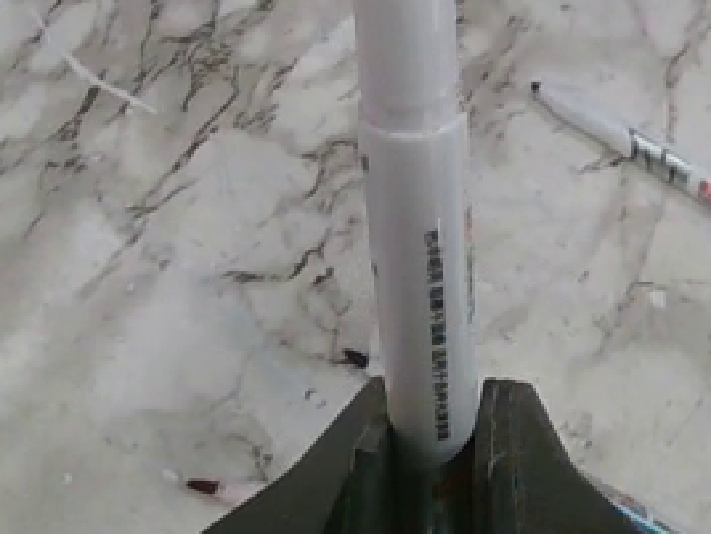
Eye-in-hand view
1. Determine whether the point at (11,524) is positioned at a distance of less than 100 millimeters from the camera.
No
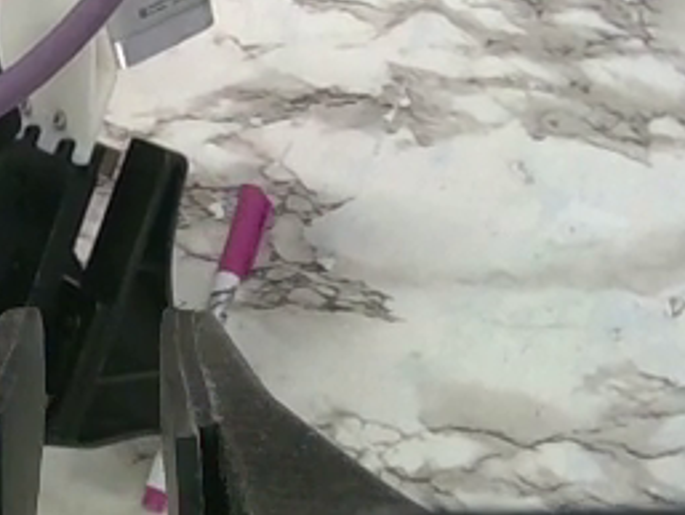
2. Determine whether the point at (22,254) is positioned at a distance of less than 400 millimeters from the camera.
Yes
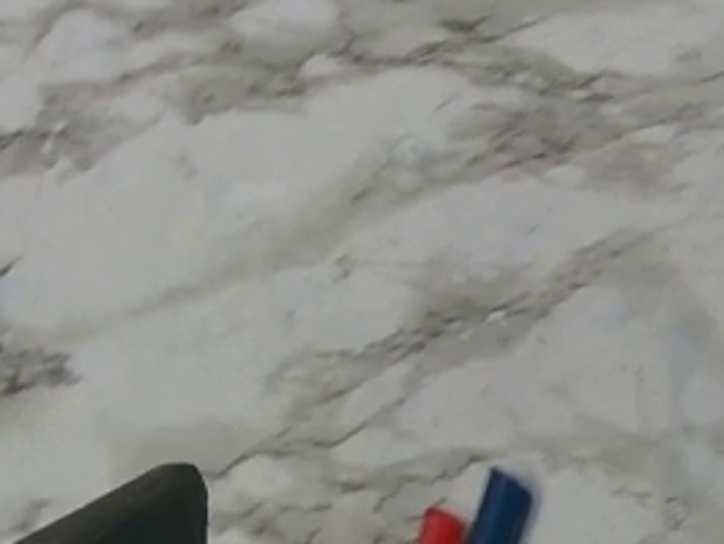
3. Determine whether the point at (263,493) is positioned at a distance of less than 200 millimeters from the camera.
No
